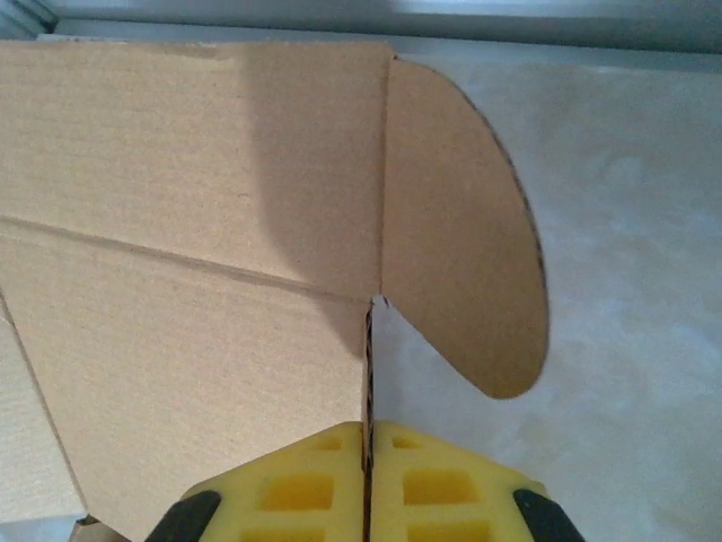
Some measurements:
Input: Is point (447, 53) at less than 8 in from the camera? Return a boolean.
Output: false
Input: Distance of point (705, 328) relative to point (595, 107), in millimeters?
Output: 115 mm
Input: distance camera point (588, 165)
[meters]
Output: 0.214 m
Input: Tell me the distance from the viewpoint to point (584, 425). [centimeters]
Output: 18.8 cm
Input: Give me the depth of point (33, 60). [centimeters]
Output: 10.6 cm
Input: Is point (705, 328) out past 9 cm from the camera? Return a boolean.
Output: true
